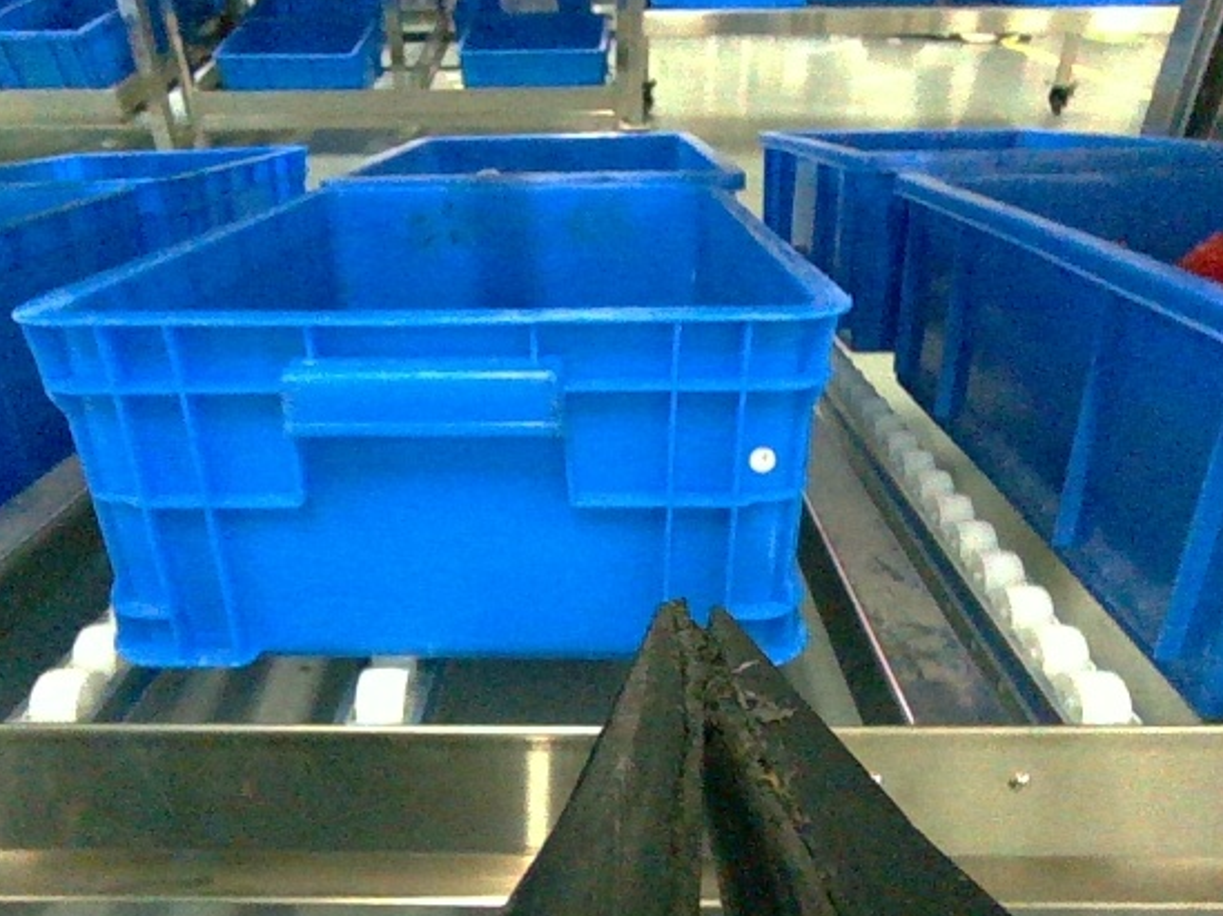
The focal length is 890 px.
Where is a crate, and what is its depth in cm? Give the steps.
Position in the image: (455, 406)
Edge pixels: (71, 424), (808, 416)
Span in the image = √((808 − 71)² + (424 − 416)²) = 737 px
Real span ≈ 28.7 cm
Distance = focal length × real span ÷ span in the image = 890 × 28.7 ÷ 737 = 34.7 cm
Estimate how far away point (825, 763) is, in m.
0.072
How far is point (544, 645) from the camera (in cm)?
37.7
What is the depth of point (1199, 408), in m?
0.357
